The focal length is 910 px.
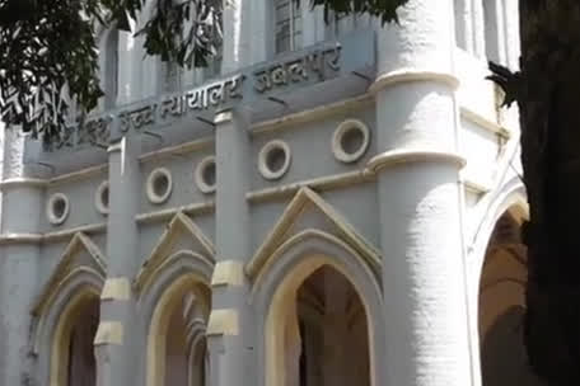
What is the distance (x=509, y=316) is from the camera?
19734 mm

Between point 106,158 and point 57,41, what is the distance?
346 inches

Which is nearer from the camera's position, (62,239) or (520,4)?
(520,4)

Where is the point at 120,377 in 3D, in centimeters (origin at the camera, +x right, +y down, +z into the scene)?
(-284, 310, 1498)

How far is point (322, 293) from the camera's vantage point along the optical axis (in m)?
18.3

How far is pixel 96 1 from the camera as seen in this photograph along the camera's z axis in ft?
27.3

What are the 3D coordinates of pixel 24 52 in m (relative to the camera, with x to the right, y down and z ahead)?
(-2.39, -1.27, 8.03)

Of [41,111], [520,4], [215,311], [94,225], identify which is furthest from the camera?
[94,225]

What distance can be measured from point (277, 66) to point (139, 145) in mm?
3189

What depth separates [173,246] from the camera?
15.0 m

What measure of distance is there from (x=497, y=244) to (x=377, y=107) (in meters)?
5.04

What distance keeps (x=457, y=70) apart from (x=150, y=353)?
6.76 meters

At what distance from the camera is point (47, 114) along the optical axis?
920 cm

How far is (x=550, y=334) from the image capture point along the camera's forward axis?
206cm

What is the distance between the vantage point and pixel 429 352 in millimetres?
11649

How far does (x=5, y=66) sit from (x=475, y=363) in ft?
23.9

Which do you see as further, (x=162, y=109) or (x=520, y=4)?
(x=162, y=109)

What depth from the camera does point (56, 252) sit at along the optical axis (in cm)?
1722

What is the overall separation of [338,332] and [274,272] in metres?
5.25

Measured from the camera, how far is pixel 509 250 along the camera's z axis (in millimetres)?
17183

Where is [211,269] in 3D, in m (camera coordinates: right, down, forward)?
(-1.25, 1.22, 14.36)

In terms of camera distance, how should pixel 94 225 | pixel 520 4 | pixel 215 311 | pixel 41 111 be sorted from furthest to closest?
1. pixel 94 225
2. pixel 215 311
3. pixel 41 111
4. pixel 520 4

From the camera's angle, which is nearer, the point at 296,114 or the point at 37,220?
the point at 296,114
